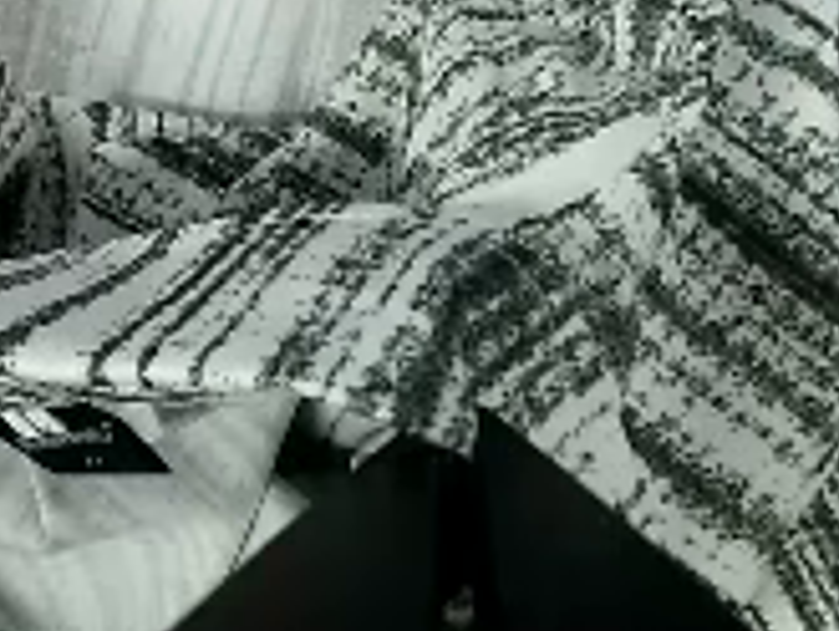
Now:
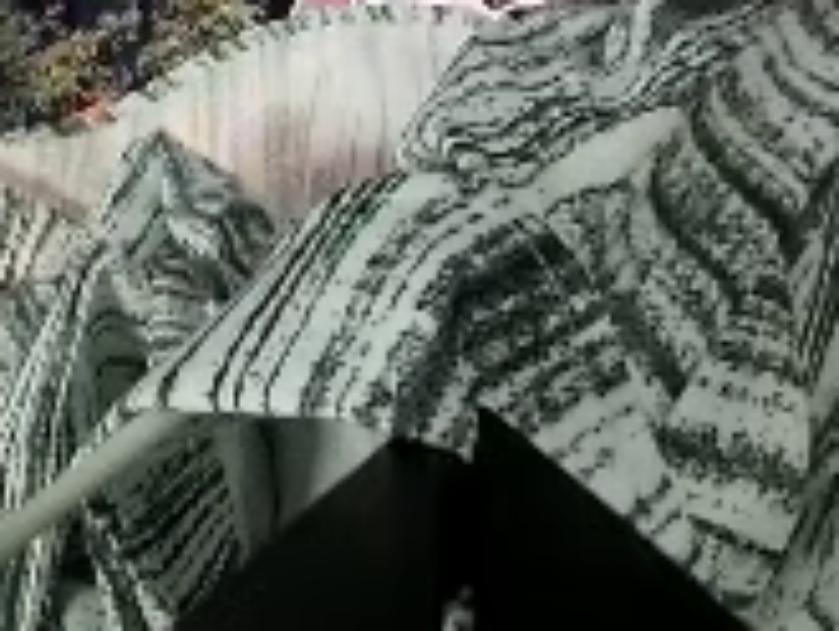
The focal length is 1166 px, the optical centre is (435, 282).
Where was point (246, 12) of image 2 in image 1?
out of view
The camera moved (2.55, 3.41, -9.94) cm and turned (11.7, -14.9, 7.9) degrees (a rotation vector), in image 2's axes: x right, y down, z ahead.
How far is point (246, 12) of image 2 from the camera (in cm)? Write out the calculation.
Same point in image 1: out of view, so can't triangulate
Estimated depth ≈ 47.7 cm
